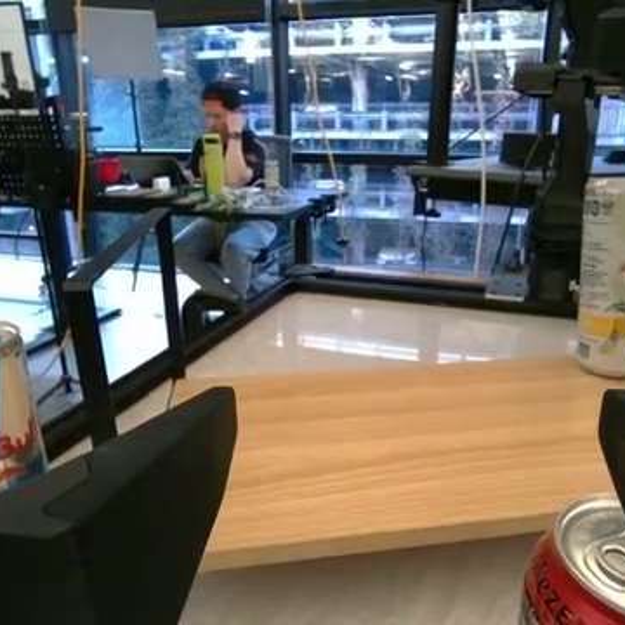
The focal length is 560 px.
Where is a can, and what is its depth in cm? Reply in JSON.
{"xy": [615, 275], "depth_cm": 40.9}
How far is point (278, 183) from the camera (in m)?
2.681
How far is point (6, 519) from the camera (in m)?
0.060
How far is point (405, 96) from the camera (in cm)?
312.6
